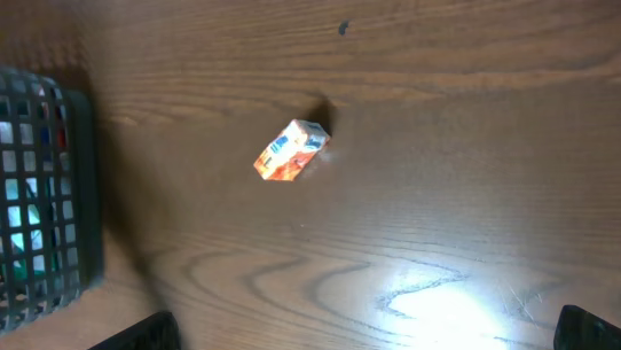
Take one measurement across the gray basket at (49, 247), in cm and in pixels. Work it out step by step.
True size ≈ 34.5 cm
Edge pixels: (49, 79), (49, 312)
Apparent size = 312 - 79 = 233 px
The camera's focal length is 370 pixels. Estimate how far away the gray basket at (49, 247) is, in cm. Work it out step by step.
Distance = focal length × true size / apparent size = 370 × 34.5 / 233 = 54.8 cm
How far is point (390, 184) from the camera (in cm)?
40.7
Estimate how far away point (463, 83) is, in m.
0.36
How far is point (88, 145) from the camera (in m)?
0.58
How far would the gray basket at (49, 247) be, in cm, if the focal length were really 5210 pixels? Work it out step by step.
Distance = focal length × true size / apparent size = 5210 × 34.5 / 233 = 771.4 cm
